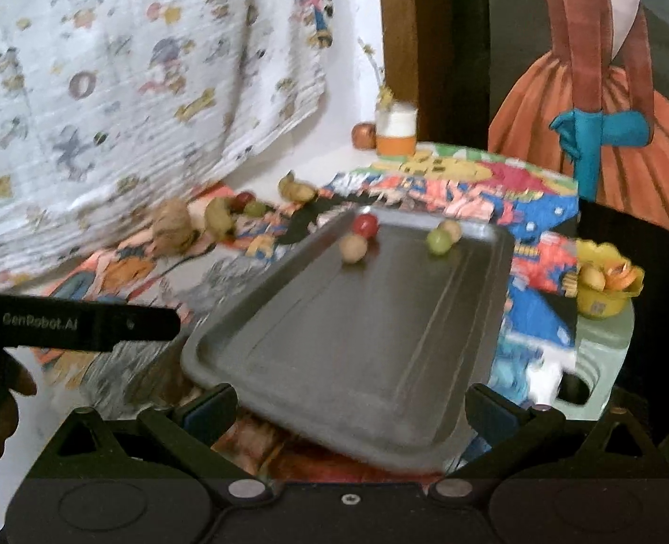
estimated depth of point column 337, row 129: 0.72m
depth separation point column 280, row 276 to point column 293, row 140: 0.32m
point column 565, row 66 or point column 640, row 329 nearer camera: point column 565, row 66
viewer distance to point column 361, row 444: 0.17m
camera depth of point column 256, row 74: 0.51m
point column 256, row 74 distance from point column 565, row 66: 0.66m
